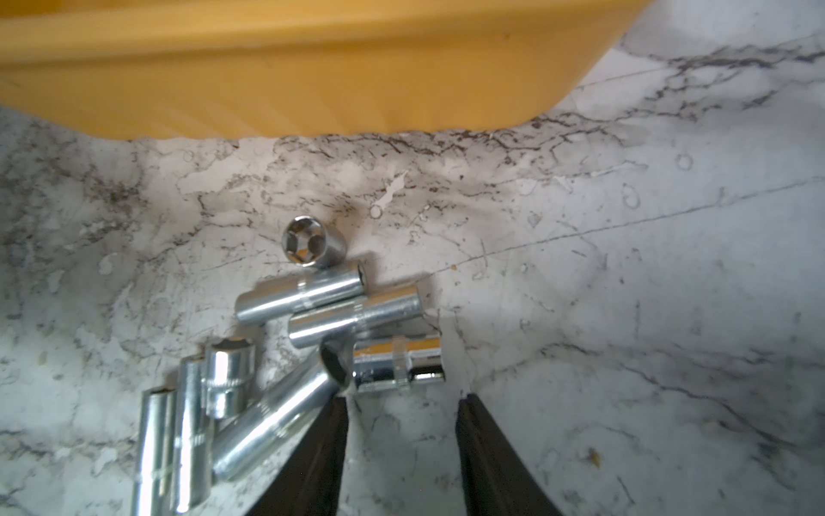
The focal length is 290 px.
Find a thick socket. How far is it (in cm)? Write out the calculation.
Location: (282, 296)
Endpoints: (235, 311), (364, 273)
Size in the image = √((364 - 235)² + (311 - 273)²) = 134 px
Actual size ≈ 5.2 cm
Distance = focal length · actual size / size in the image = 290 · 5.2 / 134 = 11.3 cm
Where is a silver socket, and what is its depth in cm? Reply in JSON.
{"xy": [156, 439], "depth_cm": 10.3}
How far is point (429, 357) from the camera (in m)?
0.093
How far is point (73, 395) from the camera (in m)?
0.118
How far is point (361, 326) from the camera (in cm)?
10.4
